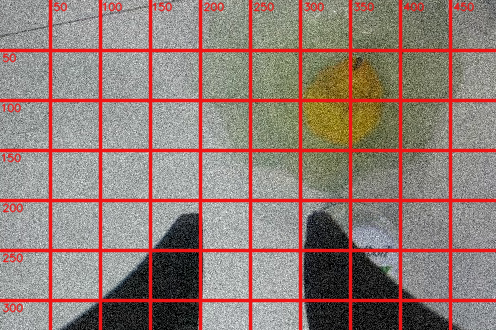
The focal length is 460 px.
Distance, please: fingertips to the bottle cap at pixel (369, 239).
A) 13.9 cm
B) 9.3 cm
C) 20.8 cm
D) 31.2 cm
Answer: A) 13.9 cm
